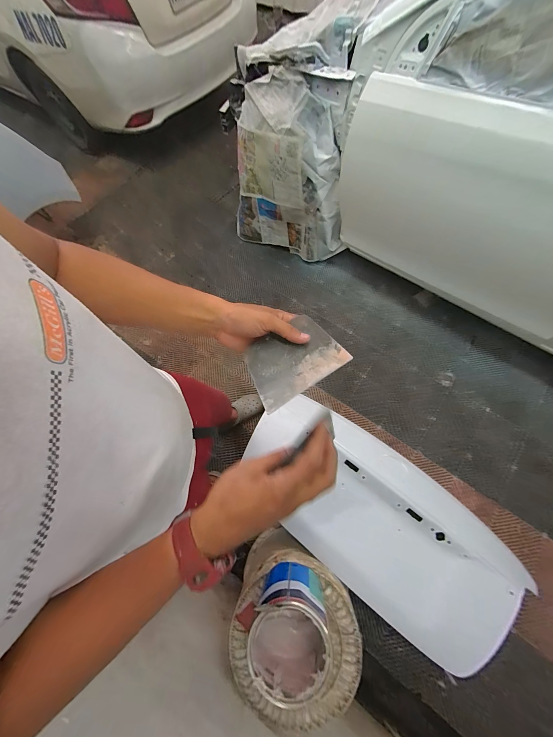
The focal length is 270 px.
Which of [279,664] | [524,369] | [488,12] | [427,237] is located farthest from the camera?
[524,369]

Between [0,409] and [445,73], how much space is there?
1.346 meters

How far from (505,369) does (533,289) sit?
1.948ft

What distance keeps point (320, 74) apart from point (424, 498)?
1.632 meters

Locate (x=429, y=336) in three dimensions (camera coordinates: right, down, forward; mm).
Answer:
(876, -185, 1553)

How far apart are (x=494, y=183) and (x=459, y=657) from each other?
141.8cm

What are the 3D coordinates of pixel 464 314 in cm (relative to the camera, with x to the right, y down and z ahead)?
(109.5, -31.3, 157.9)

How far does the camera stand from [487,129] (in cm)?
84.3

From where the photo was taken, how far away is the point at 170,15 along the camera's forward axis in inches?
61.98

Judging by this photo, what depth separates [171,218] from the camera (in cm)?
201.5

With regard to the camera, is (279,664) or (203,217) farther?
(203,217)

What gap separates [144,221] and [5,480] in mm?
2308

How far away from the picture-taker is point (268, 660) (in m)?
0.584

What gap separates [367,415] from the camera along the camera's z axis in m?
1.425

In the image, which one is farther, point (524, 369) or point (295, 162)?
point (524, 369)

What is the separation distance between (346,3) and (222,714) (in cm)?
215.1

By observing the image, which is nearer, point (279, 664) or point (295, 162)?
point (279, 664)

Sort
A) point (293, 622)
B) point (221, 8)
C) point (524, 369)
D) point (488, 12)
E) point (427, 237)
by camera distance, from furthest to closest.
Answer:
1. point (221, 8)
2. point (524, 369)
3. point (427, 237)
4. point (488, 12)
5. point (293, 622)

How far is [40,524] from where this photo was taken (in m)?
0.205

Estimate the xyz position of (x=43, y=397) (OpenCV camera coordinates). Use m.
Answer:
(-0.183, 0.023, 0.212)

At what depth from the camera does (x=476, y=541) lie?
811 mm

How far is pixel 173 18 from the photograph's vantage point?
1597 millimetres

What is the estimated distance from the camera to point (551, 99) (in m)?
0.746
